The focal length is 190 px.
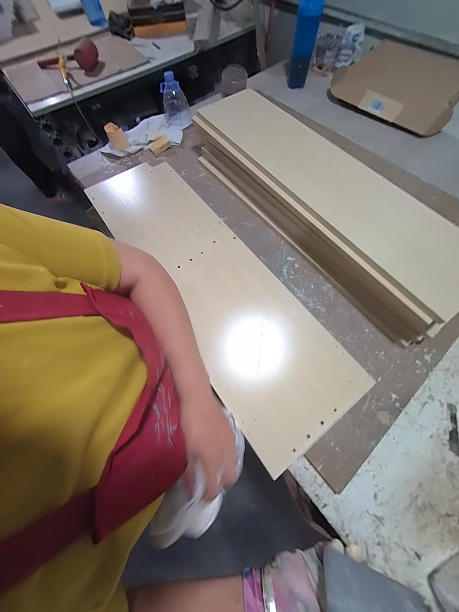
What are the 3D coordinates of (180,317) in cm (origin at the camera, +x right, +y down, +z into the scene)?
(-7.4, 1.7, 29.4)

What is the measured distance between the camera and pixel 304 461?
368 millimetres

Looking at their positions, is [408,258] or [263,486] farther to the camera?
[263,486]

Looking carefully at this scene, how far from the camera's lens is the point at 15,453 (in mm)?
123

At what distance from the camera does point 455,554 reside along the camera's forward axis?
318 millimetres

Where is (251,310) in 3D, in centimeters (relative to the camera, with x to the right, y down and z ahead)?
(4.5, 0.9, 40.0)

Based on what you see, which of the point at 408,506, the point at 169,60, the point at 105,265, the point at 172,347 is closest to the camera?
the point at 105,265

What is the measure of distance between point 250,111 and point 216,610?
3.428 ft

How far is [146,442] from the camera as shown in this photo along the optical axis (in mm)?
188

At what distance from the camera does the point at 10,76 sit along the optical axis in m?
1.047

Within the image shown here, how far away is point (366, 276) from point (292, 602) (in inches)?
20.19

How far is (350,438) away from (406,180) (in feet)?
2.515

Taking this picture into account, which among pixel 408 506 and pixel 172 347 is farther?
pixel 408 506

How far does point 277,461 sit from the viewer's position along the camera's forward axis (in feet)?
0.999

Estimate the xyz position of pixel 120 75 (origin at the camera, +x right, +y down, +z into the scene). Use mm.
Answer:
(-592, -1255, 1061)

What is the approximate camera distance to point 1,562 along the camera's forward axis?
10.3 cm

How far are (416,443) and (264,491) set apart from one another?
1029 mm

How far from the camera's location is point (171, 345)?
0.920 ft

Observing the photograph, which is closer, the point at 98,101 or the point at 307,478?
the point at 307,478

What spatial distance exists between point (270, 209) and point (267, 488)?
138.4cm

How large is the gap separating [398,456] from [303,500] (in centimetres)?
49.3

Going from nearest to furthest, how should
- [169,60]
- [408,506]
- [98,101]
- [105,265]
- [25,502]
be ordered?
[25,502] < [105,265] < [408,506] < [98,101] < [169,60]

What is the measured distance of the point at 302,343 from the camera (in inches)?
14.69
